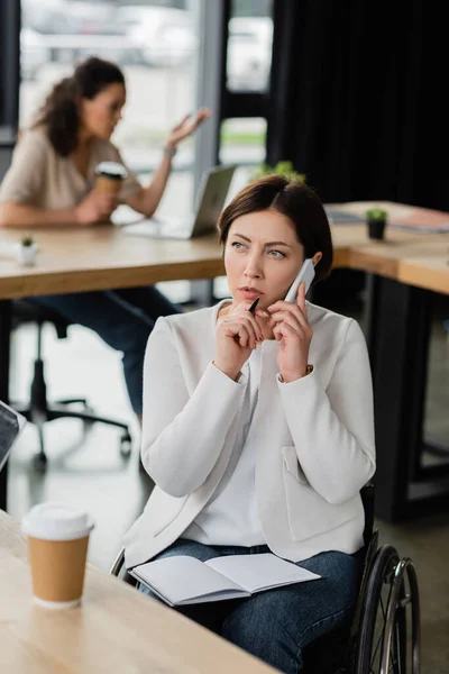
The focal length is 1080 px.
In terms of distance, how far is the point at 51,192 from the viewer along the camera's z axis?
3777mm

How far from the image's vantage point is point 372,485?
2064mm

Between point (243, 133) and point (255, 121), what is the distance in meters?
0.10

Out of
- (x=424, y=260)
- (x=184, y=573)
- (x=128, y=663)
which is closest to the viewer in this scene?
(x=128, y=663)

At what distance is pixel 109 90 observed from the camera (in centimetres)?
377

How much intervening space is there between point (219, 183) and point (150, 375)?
5.90ft

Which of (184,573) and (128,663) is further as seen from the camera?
(184,573)

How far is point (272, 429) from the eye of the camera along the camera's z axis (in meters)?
1.96

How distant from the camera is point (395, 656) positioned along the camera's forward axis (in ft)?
6.79

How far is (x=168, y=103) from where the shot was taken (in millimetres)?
6008

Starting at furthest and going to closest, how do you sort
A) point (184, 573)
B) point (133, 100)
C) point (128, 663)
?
point (133, 100), point (184, 573), point (128, 663)

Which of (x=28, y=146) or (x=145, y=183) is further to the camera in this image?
(x=145, y=183)

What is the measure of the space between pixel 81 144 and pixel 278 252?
79.0 inches

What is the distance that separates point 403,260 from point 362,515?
1.43 metres

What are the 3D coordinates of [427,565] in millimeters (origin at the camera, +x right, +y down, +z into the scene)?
(607, 685, 3230)

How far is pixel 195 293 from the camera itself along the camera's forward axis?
6246 mm

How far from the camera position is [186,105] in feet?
19.9

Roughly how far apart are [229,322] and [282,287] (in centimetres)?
18

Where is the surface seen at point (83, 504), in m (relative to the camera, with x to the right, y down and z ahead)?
(-0.47, 0.56, 3.57)

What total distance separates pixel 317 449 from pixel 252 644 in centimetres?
35

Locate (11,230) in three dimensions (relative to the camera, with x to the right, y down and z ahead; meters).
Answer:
(-0.71, -0.35, 3.60)

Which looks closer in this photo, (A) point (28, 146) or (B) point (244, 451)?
(B) point (244, 451)

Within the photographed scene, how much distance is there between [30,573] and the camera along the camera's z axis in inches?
54.2
